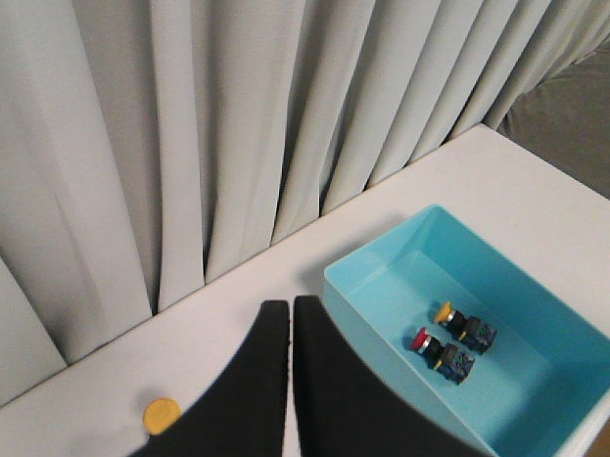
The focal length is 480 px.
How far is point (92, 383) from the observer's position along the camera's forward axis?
0.603 m

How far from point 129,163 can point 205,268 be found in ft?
0.890

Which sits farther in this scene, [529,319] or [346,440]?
[529,319]

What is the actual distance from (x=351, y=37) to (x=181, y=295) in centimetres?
40.8

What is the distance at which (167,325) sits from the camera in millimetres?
661

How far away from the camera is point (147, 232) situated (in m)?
0.531

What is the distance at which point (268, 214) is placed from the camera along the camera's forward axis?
67.5 cm

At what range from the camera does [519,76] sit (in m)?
0.994

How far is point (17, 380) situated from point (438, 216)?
0.586 m

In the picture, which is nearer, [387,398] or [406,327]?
[387,398]

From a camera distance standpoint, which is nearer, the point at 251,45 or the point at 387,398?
the point at 387,398

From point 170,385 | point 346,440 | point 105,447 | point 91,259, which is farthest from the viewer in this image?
point 170,385

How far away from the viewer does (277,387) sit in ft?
0.262

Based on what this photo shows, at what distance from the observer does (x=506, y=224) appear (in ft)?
2.842

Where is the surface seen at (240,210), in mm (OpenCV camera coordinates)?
(-81, -22, 603)

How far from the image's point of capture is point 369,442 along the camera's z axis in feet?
0.211

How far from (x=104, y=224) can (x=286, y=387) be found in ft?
1.332

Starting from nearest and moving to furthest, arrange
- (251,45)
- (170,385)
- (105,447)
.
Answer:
(251,45) < (105,447) < (170,385)

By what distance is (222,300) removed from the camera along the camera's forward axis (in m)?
0.696

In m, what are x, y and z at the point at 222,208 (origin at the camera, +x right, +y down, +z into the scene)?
(-0.099, -0.024, 0.578)

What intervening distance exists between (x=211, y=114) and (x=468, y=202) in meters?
0.577

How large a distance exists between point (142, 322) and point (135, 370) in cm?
6.6

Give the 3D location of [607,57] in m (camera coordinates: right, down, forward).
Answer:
(0.868, -0.492, 1.368)
